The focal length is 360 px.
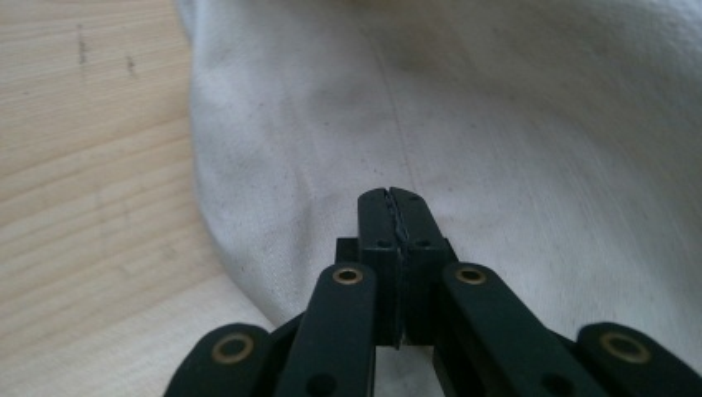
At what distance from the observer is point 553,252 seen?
127mm

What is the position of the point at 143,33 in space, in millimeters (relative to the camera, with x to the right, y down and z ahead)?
(-106, -84, 182)

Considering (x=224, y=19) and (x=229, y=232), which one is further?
(x=224, y=19)

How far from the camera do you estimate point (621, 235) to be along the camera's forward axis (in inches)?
4.77

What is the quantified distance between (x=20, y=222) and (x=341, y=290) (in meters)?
0.14

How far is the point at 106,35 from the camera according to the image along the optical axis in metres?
0.18

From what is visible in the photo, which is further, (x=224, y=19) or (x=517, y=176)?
(x=224, y=19)

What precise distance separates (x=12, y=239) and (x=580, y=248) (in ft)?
0.67

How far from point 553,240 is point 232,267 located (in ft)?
0.36

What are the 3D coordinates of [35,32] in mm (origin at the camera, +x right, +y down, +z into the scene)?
(-158, -83, 179)

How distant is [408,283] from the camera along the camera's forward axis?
8.0 cm

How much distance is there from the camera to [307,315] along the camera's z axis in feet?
0.20

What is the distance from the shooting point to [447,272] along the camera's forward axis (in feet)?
0.24

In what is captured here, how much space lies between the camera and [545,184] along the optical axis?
136mm

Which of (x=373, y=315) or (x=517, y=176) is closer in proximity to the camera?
(x=373, y=315)

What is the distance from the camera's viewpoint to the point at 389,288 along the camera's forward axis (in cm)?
8.0

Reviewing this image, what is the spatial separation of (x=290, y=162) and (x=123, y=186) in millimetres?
69
